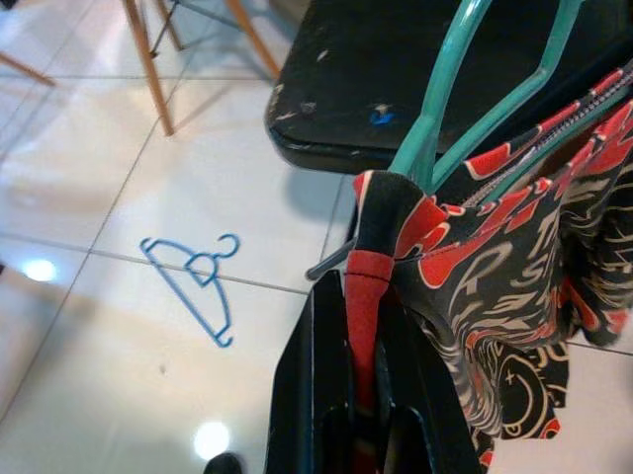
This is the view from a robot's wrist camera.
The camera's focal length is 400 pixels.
Prompt: I'd like to know which is nearer the camera: the surface at (187, 272) or the surface at (185, 39). Answer in JSON.
Response: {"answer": "surface at (187, 272)"}

Prompt: I'd like to know which is nearer the camera: the surface at (198, 326) or the surface at (234, 100). Answer in JSON.
Response: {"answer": "surface at (198, 326)"}

Prompt: Tell me the distance from the viewpoint to the surface at (28, 411). I need it in cm. Answer in JSON.
Response: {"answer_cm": 83.9}

